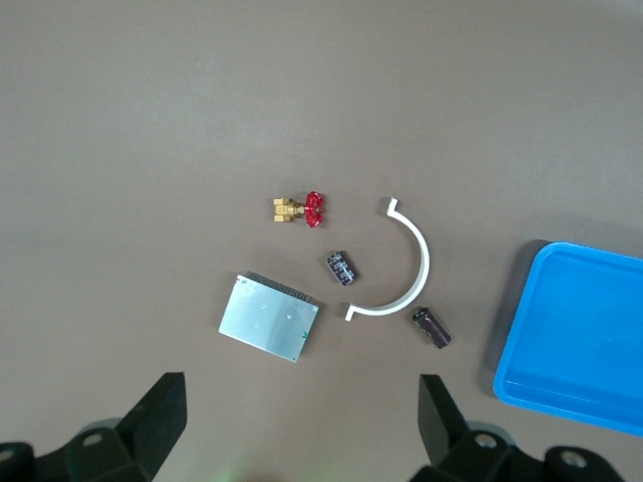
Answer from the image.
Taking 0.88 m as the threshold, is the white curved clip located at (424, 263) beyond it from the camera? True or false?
False
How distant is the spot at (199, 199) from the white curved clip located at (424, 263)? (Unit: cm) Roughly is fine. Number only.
36
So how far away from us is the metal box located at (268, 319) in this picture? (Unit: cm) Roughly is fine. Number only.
60
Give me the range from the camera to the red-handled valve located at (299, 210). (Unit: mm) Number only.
586
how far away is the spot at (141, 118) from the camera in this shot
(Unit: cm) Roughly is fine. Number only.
60
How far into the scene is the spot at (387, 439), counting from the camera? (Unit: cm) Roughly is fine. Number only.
66
